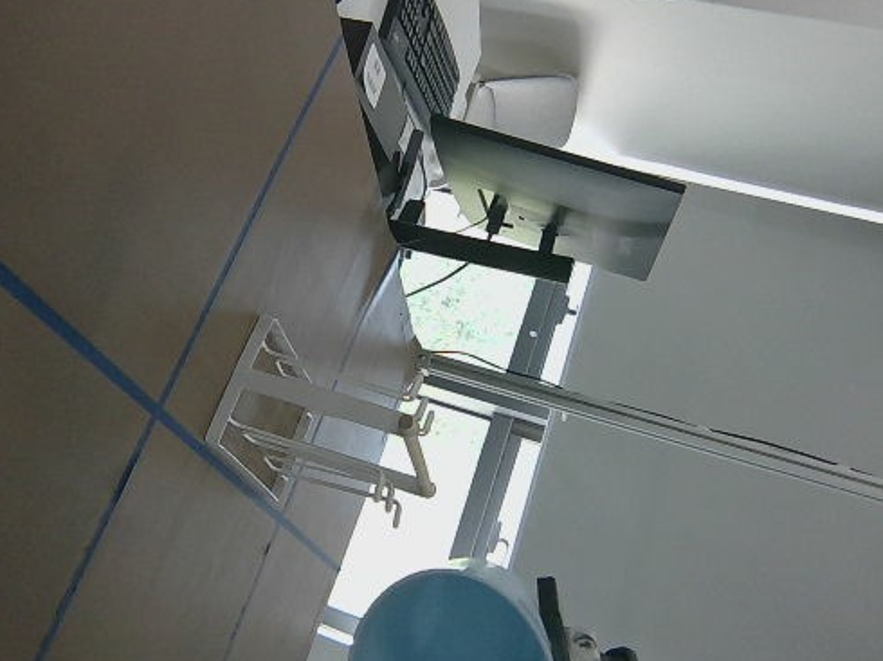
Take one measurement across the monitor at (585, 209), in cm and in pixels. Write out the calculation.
Actual span ≈ 31.3 cm
Edge pixels: (444, 169), (665, 233)
Span in pixels = √((665 - 444)² + (233 - 169)²) = 230 px
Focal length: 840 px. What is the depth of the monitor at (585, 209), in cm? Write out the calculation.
Distance from the camera = focal length × actual span / span in pixels = 840 × 31.3 / 230 = 114.3 cm
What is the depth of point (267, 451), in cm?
89.5
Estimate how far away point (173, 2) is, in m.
0.533
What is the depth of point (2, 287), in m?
0.457
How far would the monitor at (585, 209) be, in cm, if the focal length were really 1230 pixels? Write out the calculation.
Distance from the camera = focal length × actual span / span in pixels = 1230 × 31.3 / 230 = 167.4 cm
